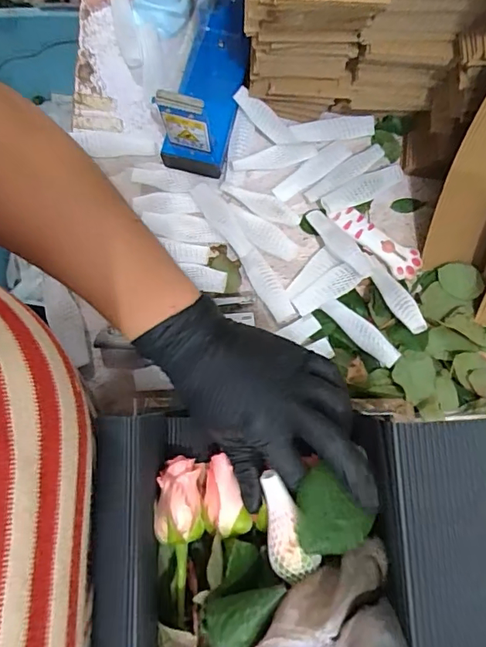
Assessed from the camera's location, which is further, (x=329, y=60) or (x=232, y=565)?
(x=329, y=60)

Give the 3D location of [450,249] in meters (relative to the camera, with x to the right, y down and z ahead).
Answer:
(0.209, -0.075, 0.485)

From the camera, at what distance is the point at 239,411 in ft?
0.995

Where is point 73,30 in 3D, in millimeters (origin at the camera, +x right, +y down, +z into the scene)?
(-413, -719, 1170)

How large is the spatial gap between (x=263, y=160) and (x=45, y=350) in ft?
1.148

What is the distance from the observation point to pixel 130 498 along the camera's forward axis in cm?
32.3

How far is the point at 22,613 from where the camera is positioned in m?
0.190

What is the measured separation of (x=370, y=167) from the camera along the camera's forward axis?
499 millimetres

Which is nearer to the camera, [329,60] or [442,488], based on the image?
[442,488]

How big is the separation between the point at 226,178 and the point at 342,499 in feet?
1.122

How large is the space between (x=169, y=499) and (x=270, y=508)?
64 mm

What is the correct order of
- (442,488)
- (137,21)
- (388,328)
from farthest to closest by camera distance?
(137,21) > (388,328) > (442,488)

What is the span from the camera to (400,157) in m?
0.519

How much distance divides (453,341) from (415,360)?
42 mm

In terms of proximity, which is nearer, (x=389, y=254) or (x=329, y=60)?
(x=329, y=60)

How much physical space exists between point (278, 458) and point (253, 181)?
1.046ft

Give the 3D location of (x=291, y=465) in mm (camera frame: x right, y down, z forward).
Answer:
(30, 84, 308)

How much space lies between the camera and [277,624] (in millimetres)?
280

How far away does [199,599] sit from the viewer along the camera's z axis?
1.000 feet

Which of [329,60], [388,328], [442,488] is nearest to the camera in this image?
[442,488]

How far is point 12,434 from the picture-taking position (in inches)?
7.60

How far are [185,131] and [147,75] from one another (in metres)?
0.135

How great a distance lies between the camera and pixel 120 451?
0.318m
